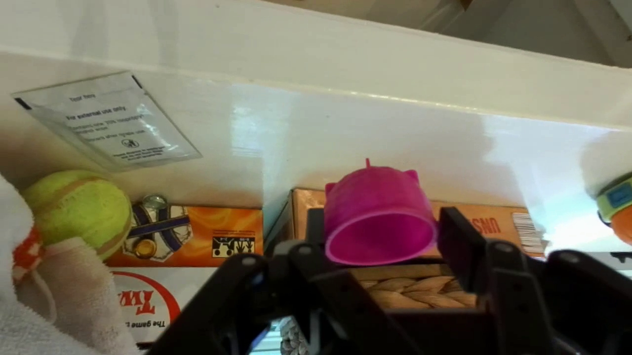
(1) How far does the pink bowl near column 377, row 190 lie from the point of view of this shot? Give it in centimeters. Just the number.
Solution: 15.6
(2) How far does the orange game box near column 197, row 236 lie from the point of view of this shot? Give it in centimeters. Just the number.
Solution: 28.8
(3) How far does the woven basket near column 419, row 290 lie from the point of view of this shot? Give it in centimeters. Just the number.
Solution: 27.9
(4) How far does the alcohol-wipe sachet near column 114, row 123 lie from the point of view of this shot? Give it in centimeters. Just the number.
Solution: 20.3
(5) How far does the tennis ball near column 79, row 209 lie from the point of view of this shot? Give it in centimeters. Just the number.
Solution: 21.6
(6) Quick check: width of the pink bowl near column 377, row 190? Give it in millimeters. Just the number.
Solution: 47
